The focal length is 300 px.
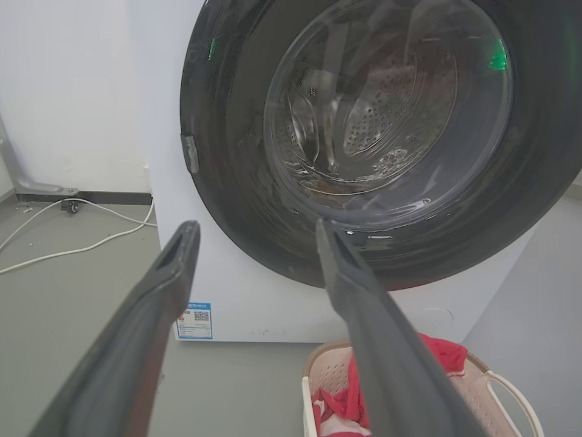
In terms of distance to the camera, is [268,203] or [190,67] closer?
[190,67]

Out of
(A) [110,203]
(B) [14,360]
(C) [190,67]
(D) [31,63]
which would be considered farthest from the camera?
(A) [110,203]

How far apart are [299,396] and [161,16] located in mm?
635

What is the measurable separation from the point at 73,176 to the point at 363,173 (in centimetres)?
109.5

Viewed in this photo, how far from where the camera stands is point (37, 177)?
1.010 metres

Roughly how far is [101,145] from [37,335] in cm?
63.9

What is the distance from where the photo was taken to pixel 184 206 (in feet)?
1.389

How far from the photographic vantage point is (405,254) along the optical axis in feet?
1.501

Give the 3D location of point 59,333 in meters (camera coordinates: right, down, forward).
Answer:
(-0.530, 0.265, 0.630)

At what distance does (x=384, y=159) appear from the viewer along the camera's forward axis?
1.481 ft

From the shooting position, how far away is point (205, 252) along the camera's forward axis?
476mm

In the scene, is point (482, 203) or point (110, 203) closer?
point (482, 203)

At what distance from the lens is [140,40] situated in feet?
0.995

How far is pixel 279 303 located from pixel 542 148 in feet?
1.485

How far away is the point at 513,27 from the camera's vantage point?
0.313 meters

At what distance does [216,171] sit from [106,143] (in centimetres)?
83.9

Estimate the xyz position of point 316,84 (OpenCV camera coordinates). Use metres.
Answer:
(0.033, -0.172, 0.377)

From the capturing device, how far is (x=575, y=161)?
1.234 feet

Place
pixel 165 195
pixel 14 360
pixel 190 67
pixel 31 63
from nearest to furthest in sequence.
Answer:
1. pixel 190 67
2. pixel 165 195
3. pixel 14 360
4. pixel 31 63

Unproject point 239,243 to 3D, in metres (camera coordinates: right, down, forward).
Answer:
(-0.074, 0.036, 0.429)

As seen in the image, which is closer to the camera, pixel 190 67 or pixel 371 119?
pixel 190 67

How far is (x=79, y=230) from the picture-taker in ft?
3.134

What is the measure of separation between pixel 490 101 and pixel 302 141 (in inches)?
9.42
